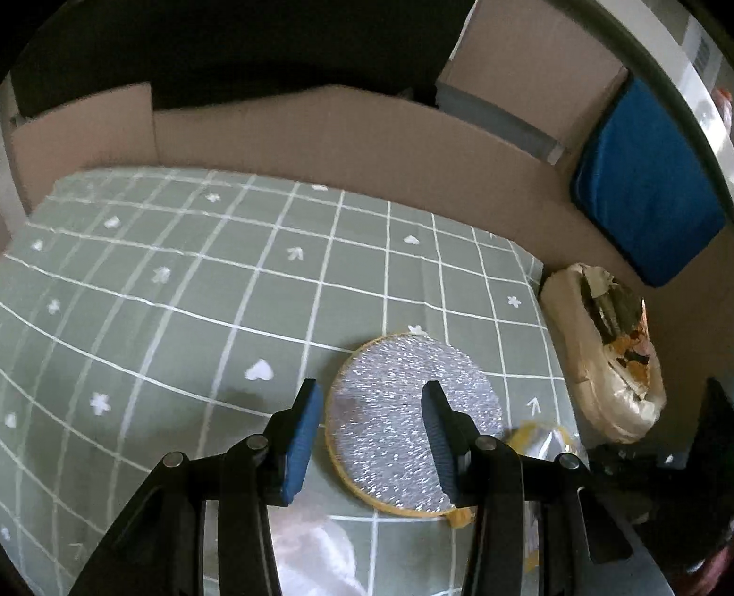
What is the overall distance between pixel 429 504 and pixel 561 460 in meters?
0.083

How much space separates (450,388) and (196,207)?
9.70 inches

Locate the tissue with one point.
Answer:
(317, 558)

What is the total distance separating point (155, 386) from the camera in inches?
4.92

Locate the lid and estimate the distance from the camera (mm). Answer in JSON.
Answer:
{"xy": [412, 426], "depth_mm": 140}

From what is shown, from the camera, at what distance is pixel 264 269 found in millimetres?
197

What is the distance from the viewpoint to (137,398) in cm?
11.6

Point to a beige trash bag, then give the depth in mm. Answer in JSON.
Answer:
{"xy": [605, 360], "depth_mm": 198}

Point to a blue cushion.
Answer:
(643, 190)

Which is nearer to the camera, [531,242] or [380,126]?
[380,126]

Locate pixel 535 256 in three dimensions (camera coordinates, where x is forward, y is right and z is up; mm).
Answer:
(325, 215, 55)

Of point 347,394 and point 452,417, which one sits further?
point 347,394

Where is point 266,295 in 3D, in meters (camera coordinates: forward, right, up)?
(0.184, -0.066, 0.002)

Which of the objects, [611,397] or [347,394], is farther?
[611,397]

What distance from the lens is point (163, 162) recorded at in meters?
0.249

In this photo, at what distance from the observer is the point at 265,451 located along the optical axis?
0.070 metres

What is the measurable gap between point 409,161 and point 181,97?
0.785ft

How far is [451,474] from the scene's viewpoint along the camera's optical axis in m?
0.069

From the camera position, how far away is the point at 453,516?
0.119 meters

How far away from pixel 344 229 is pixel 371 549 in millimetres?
231

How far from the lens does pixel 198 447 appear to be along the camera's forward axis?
11.5 cm
